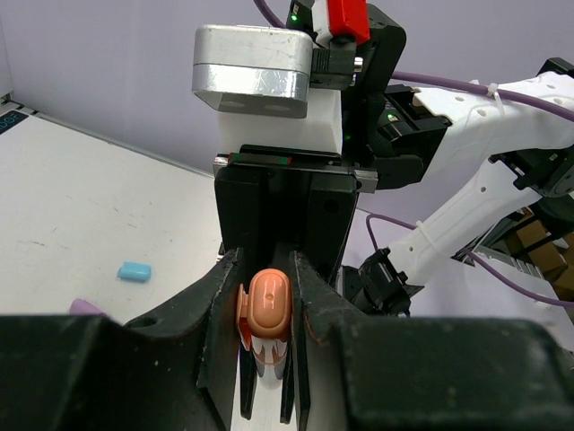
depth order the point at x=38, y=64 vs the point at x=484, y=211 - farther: the point at x=38, y=64
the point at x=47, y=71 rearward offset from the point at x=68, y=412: 660 millimeters
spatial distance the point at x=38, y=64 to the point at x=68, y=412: 861 millimeters
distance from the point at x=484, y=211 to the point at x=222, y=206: 387 millimeters
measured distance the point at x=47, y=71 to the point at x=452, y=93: 754 millimeters
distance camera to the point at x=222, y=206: 163 millimeters
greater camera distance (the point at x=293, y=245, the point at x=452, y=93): the point at x=452, y=93
